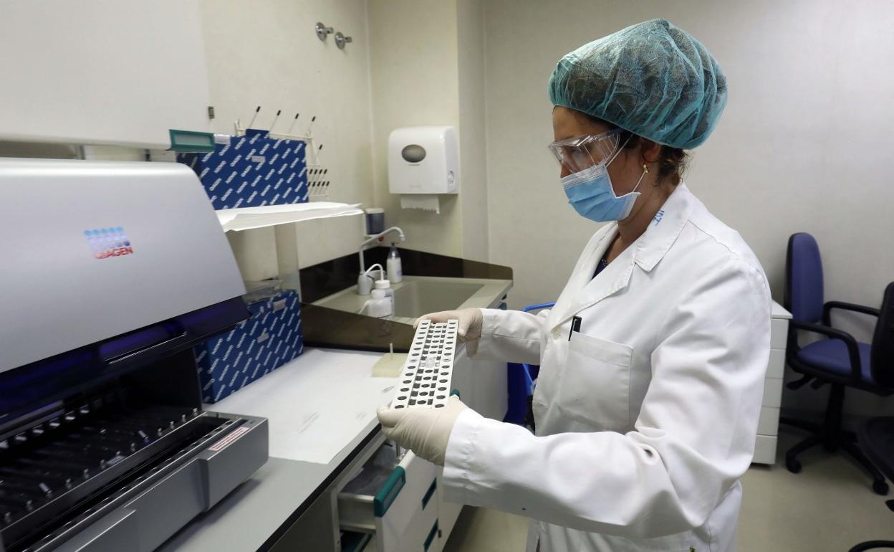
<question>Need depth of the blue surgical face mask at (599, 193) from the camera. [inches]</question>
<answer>I'd estimate 35.3 in.</answer>
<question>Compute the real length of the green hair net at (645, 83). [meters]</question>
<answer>I make the green hair net at (645, 83) about 0.251 m.</answer>
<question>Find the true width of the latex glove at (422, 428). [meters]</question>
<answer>Around 0.096 m, I'd say.</answer>
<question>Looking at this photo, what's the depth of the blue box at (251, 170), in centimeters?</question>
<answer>The depth is 122.1 cm.</answer>
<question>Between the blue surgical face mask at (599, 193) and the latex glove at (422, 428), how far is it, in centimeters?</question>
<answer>Straight line: 44.6 cm.</answer>
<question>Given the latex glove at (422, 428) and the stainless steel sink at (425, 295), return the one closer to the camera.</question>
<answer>The latex glove is closer.</answer>
